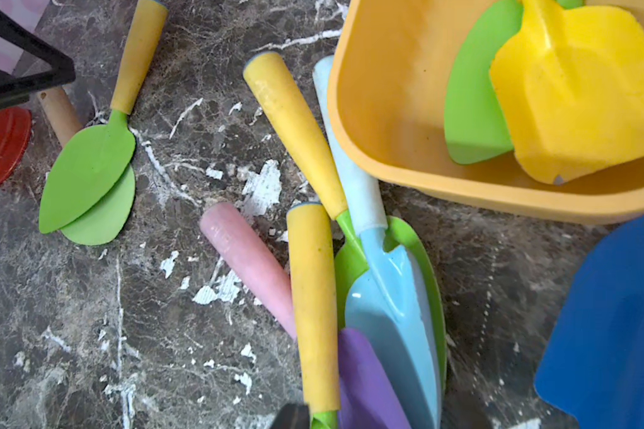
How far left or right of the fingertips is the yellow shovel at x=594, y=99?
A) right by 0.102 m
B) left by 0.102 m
A)
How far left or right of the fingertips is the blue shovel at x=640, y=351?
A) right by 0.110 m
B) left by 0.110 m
A)
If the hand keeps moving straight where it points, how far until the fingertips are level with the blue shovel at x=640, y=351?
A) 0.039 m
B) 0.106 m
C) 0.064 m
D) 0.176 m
C)
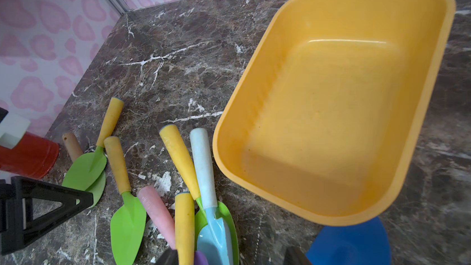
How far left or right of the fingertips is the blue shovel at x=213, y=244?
Left by 0.017 m
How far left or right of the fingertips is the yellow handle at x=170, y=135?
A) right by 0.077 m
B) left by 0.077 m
B)
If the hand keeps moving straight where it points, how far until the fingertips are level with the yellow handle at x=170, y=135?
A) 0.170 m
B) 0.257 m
A)
